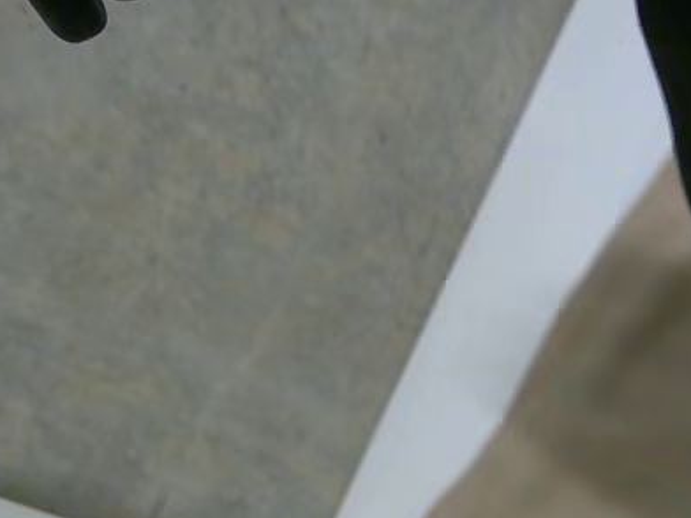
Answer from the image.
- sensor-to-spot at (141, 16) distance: 496mm
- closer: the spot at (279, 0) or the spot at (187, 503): The spot at (279, 0)
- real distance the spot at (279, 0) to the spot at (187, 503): 420mm
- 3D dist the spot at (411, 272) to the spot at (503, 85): 175mm
